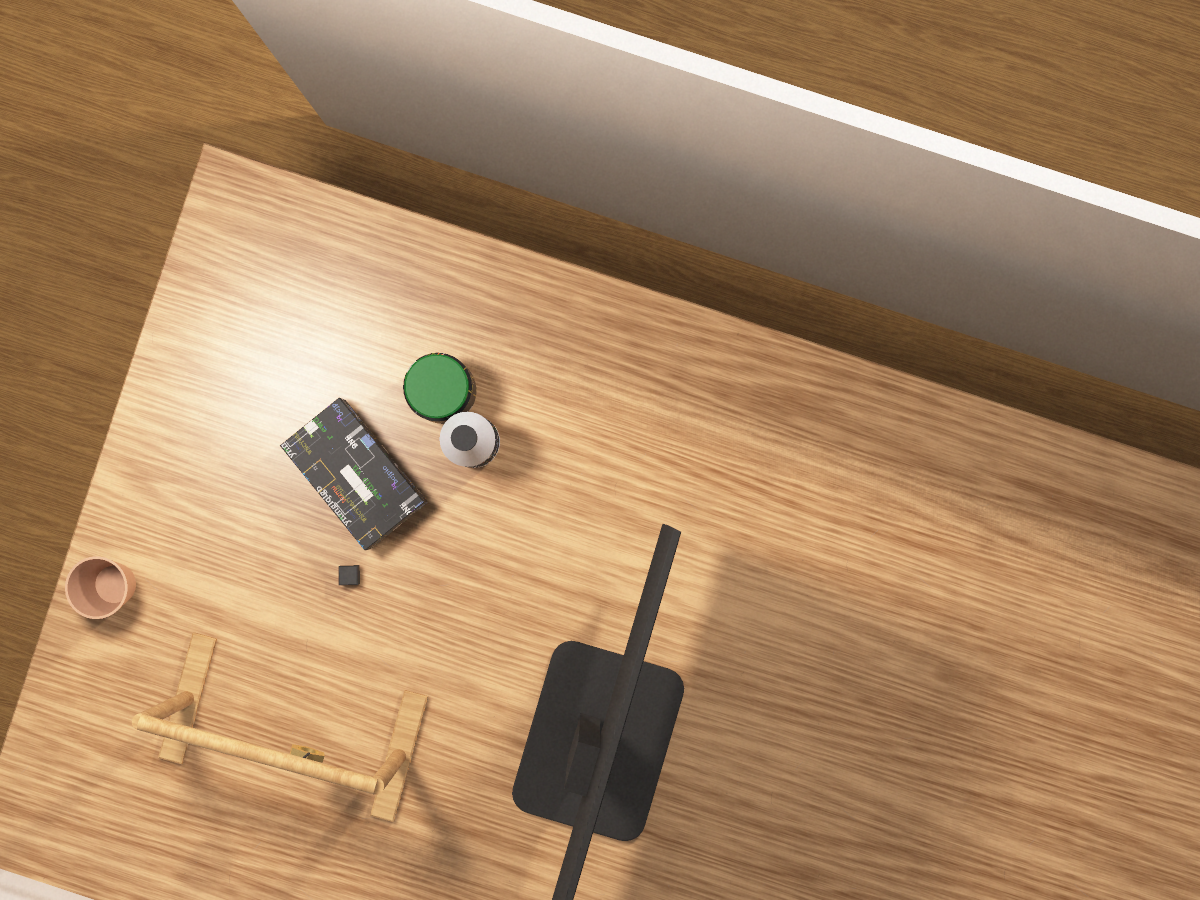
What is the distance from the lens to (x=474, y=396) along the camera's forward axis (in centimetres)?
232.4

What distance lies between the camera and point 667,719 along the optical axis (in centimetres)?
233.6

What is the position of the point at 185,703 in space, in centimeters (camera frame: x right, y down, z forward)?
(-50.1, 30.7, 228.6)

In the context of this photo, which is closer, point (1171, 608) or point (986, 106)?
point (1171, 608)

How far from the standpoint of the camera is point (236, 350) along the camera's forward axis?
2356 mm

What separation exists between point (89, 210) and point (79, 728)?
1.078 meters

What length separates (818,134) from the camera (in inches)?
78.87

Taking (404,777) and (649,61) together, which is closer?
(649,61)

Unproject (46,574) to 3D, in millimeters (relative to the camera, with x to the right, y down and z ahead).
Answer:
(-906, 204, 3093)

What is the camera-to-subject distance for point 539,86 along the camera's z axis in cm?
223.0

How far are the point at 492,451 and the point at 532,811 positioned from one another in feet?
1.492

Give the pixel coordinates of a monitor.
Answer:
(586, 705)

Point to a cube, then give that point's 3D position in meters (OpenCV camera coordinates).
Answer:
(349, 574), at (-0.308, 0.153, 2.326)

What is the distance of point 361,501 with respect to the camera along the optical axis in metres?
2.292

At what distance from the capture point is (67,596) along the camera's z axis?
89.06 inches

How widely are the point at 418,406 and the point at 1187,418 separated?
145.4cm

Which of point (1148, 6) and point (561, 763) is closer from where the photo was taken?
point (561, 763)

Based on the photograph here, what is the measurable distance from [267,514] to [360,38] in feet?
1.953

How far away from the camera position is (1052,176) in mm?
1912
